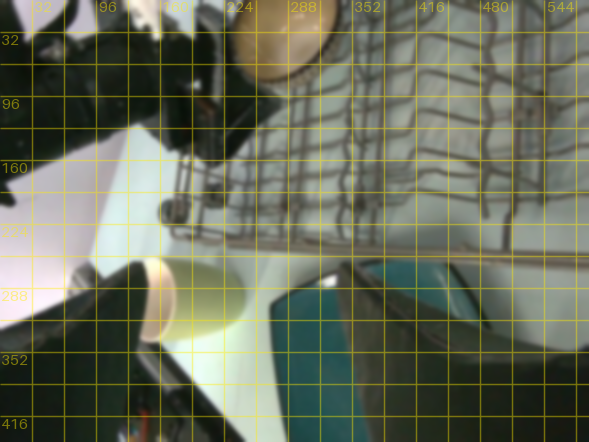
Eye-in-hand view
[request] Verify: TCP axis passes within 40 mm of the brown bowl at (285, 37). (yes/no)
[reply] No.
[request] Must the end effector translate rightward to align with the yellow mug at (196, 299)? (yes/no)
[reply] No.
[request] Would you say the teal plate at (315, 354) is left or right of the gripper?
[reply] Right, that's it.
